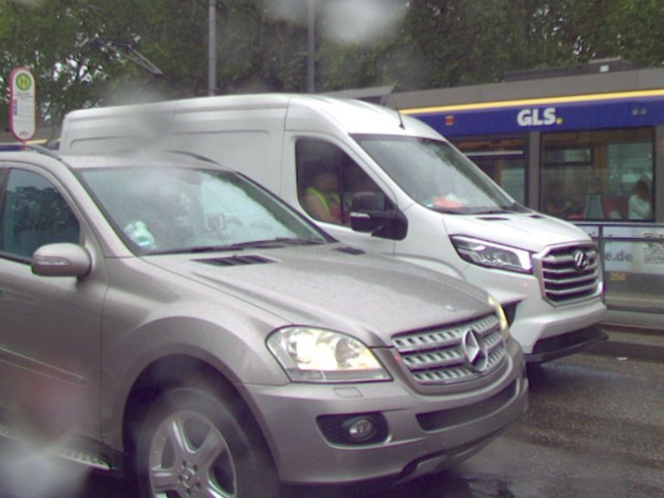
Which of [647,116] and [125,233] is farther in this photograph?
[647,116]

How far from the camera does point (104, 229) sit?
3953 millimetres

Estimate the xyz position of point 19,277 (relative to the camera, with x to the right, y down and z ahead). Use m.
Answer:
(-1.58, 0.14, 4.24)

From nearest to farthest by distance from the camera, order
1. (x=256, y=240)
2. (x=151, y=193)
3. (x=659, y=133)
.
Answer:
(x=256, y=240), (x=151, y=193), (x=659, y=133)

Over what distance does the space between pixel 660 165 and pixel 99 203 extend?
30.1 ft

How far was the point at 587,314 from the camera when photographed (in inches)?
260

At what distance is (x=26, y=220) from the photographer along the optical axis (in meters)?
4.47

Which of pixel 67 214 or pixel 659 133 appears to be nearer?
pixel 67 214

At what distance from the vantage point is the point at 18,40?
4190cm

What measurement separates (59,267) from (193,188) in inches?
44.9

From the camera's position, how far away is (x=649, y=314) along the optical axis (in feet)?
28.8

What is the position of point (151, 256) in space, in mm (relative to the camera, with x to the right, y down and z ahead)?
(-828, 29, 3866)

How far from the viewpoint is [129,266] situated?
12.4 ft

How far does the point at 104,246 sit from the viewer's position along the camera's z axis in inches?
156

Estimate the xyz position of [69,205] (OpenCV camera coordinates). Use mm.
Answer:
(-1304, -215, 4143)

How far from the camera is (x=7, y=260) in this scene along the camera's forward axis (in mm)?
4210

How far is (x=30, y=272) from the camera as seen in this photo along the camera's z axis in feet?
13.1

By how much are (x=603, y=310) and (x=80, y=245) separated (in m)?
4.38

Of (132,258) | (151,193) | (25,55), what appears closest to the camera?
(132,258)

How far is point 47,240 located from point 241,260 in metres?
1.36

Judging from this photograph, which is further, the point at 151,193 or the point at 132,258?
the point at 151,193

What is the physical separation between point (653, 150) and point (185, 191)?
7897mm

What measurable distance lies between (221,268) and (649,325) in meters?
6.24
